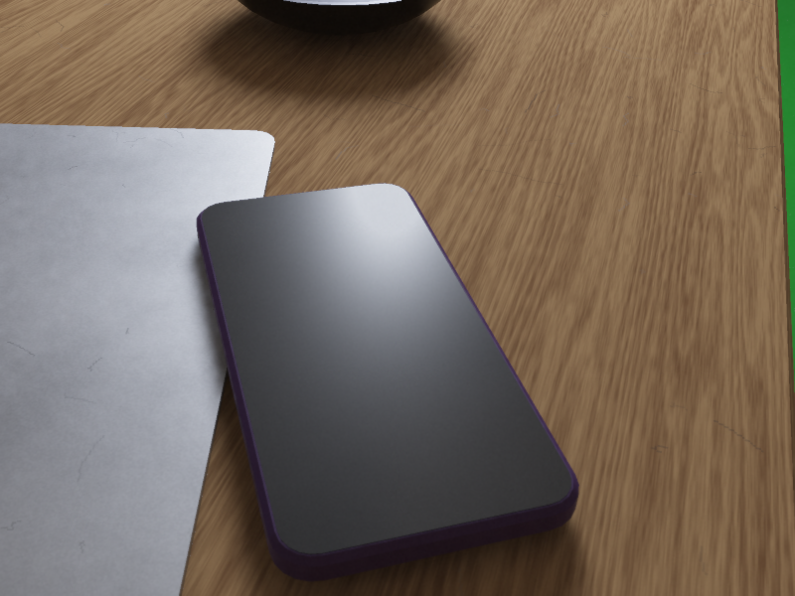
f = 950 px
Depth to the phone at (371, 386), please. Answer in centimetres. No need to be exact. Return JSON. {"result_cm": 24}
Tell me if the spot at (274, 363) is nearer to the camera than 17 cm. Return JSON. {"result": false}
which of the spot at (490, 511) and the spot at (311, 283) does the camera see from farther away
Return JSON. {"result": "spot at (311, 283)"}
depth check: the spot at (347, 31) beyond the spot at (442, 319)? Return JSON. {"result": true}
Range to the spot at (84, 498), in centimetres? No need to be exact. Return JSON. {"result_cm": 22}
